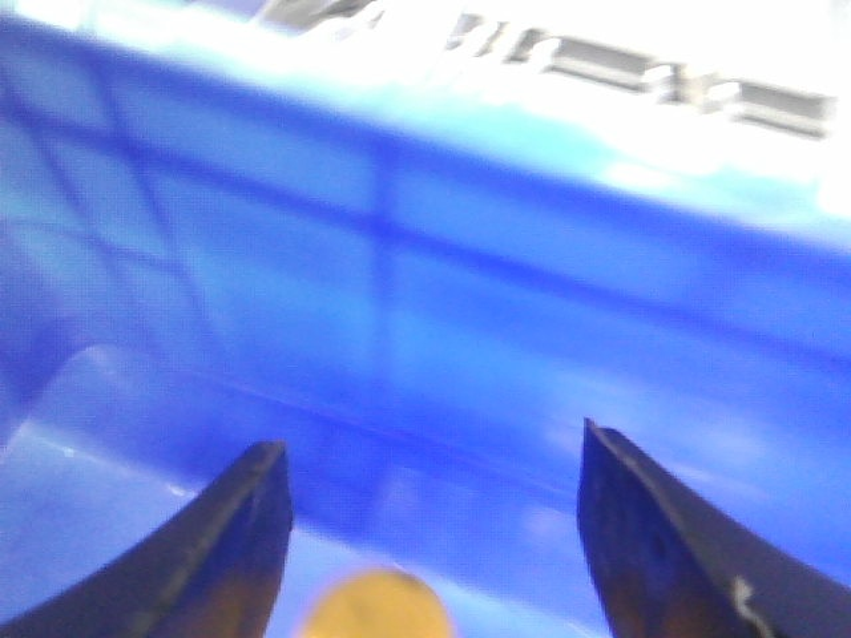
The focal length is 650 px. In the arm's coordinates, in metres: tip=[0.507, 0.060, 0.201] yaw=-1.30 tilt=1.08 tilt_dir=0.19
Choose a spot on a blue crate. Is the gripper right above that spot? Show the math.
Blue crate: pixel (400, 279)
Spot straight below the gripper: (403, 594)
Gap right in the picture ≈ -0.006 m
Gap up in the picture ≈ 0.062 m
Picture right, in the arm's axes = (cos(yaw), sin(yaw)) = (cos(-1.30), sin(-1.30)) = (0.267, -0.964)
Picture up, in the arm's axes = (-sin(yaw), cos(yaw)) = (0.964, 0.267)
Move = gap right * picture right + gap up * picture up = -0.006 * (0.267, -0.964) + 0.062 * (0.964, 0.267) = (0.058, 0.022) m
New position = tip + move = (0.507, 0.060) + (0.058, 0.022) = (0.565, 0.082) m
Length of the move = sqrt(0.058^2 + 0.022^2) = 0.062 m
Lined up (within 0.02 m)? 0.062 >= 0.02, so no
